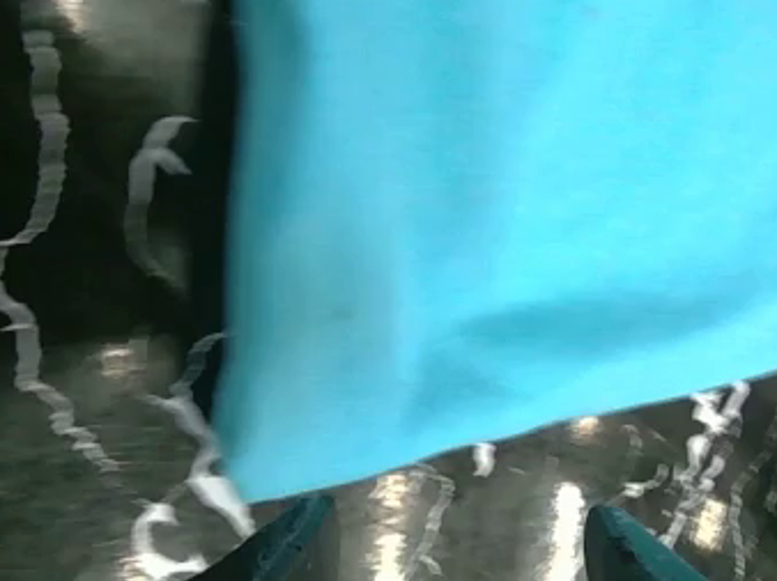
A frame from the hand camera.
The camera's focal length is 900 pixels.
In the approach direction, what's the distance between the fingertips and the blue cloth at (610, 122), in centimeters? About 8.0cm.
sideways move needed to align with the blue cloth at (610, 122), in centimeters? Right by 2.9cm.
